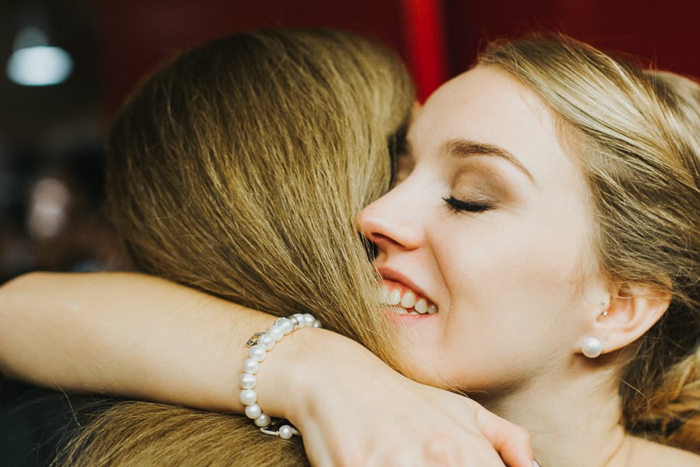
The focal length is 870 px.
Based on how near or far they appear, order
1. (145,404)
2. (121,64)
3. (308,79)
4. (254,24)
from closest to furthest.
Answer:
1. (145,404)
2. (308,79)
3. (254,24)
4. (121,64)

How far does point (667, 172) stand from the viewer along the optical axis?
47.5 inches

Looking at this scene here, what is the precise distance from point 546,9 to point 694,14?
1.20ft

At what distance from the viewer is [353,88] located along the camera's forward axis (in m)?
1.33

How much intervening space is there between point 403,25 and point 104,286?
1.13m

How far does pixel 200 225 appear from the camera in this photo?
126cm

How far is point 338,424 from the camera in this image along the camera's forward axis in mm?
888

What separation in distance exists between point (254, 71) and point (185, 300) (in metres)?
0.37

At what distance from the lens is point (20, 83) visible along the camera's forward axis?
9.36 meters

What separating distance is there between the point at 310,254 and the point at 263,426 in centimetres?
27

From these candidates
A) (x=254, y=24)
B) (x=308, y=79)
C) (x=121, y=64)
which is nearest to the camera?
(x=308, y=79)

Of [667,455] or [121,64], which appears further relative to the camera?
[121,64]

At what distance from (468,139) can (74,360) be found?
23.8 inches

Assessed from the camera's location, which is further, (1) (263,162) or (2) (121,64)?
(2) (121,64)

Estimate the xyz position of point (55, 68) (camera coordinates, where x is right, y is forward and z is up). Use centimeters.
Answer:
(-265, 834, 147)

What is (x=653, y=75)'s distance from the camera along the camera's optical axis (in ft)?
4.26

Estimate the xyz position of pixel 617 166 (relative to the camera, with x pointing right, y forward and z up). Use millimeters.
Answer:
(367, 1183, 92)

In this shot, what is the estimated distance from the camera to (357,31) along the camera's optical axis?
220cm

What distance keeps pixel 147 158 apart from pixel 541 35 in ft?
2.04

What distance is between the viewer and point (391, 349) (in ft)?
3.72

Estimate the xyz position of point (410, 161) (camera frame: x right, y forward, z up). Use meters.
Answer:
(0.09, 1.30, 0.10)

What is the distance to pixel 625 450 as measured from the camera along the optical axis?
4.37ft

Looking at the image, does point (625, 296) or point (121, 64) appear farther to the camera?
point (121, 64)
